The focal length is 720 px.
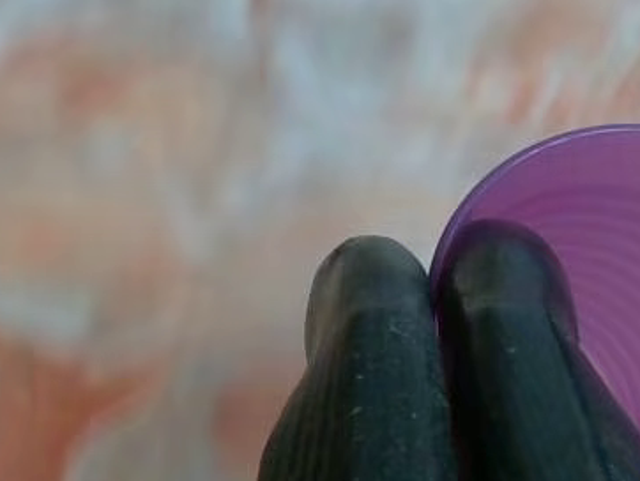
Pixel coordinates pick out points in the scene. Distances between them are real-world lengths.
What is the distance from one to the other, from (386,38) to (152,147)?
0.115 meters

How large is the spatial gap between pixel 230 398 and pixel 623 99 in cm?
21.8

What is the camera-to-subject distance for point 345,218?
0.227m

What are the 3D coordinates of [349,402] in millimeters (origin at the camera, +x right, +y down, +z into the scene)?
(3, 14, 62)

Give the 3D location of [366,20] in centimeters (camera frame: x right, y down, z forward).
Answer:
(2.0, -9.3, 30.1)

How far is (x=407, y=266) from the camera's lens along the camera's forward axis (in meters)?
0.087

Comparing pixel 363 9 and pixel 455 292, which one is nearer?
pixel 455 292

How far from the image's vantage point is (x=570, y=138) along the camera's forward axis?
113 mm

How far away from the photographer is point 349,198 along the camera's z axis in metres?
0.233

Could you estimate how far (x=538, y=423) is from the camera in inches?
2.37

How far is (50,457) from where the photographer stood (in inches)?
6.60

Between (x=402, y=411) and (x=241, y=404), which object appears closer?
(x=402, y=411)

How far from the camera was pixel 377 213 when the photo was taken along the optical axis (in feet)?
0.757

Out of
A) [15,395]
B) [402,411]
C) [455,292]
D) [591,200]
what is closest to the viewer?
[402,411]

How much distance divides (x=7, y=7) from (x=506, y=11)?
0.688ft

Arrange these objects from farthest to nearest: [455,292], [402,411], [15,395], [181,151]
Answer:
1. [181,151]
2. [15,395]
3. [455,292]
4. [402,411]

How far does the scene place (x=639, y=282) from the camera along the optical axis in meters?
0.128

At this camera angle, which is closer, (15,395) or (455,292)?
(455,292)

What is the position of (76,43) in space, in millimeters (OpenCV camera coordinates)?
(-86, -70, 261)

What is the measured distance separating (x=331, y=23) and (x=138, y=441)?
0.622 feet

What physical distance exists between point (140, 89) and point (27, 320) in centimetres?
9.7

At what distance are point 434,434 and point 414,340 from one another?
0.012 metres

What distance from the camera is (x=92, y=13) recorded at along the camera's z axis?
0.894 ft
